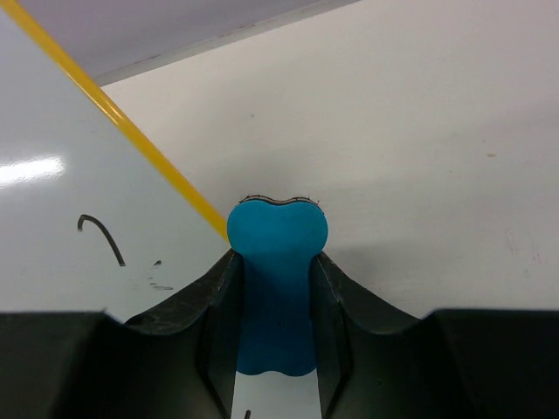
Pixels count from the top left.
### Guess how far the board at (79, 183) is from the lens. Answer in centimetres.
Roughly 14.9 centimetres.

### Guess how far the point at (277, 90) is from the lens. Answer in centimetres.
Roughly 28.9 centimetres.

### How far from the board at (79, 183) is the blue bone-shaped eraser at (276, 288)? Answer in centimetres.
Roughly 9.7 centimetres.

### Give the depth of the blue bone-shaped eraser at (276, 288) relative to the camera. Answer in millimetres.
Roughly 132 millimetres.

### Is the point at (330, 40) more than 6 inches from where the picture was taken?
Yes.

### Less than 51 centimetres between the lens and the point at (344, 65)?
Yes.

